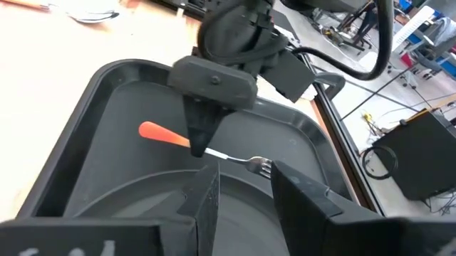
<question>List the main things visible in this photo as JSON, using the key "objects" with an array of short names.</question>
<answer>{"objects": ["fork", "black tray", "round dark plate", "robot arm", "gripper fingers", "black cable", "table", "black box on the floor", "office chairs"]}</answer>
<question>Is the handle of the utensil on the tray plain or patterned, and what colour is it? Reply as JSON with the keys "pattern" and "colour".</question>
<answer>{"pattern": "plain", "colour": "orange"}</answer>
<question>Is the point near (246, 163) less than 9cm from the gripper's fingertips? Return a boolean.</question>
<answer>False</answer>
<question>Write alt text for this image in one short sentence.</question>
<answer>A black robot gripper reaches over a dark tray holding a fork and a round plate.</answer>
